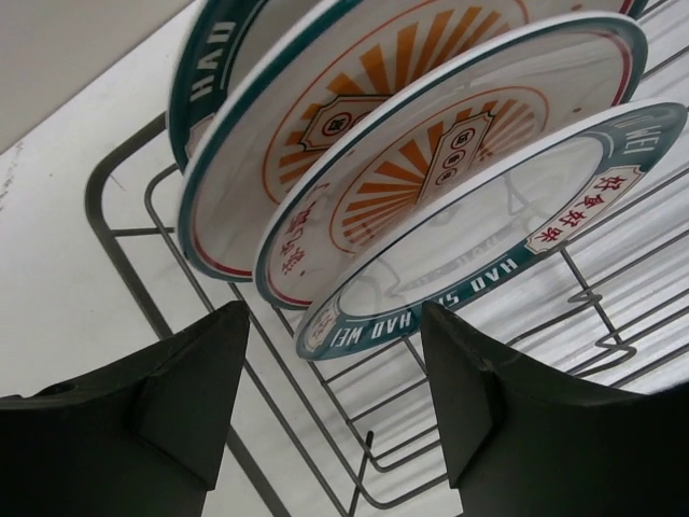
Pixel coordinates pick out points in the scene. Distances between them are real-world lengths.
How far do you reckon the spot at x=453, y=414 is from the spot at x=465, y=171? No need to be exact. Roughly 5 inches.
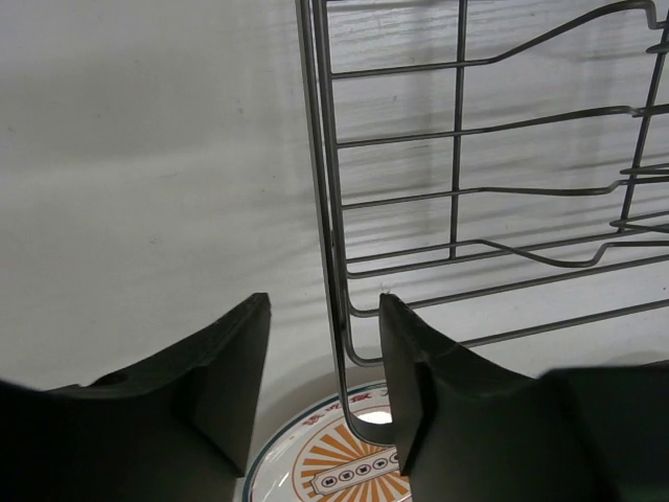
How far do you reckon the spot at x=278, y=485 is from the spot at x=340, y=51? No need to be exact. Roughly 12 inches.
